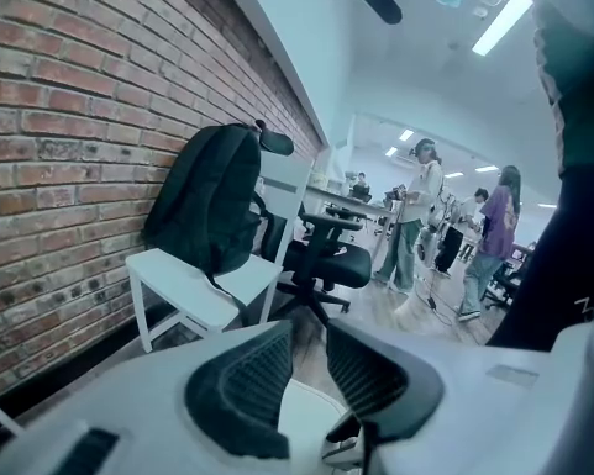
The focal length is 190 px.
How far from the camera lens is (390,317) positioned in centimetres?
139.7

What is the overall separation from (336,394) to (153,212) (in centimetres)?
98.1

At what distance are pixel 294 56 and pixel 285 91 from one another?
350 mm

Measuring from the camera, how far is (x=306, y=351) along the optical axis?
854 mm

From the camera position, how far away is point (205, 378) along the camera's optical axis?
0.06 metres

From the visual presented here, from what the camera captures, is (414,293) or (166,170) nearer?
(166,170)

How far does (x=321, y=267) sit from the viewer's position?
0.78 meters

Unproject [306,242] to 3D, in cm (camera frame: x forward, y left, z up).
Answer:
(98.8, -5.3, -2.6)

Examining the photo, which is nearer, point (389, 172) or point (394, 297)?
point (394, 297)

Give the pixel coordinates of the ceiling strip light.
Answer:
(504, 19)

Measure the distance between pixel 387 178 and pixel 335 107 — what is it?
2.70m

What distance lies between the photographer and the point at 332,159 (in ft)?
9.29

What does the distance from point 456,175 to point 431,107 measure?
89.73 inches

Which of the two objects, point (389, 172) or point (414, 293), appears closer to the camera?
point (414, 293)

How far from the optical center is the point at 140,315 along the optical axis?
0.52 metres

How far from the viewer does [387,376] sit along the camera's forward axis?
64mm

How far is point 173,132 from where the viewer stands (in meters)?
0.54

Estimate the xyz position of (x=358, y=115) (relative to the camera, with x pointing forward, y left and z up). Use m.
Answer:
(2.664, -1.022, 2.036)
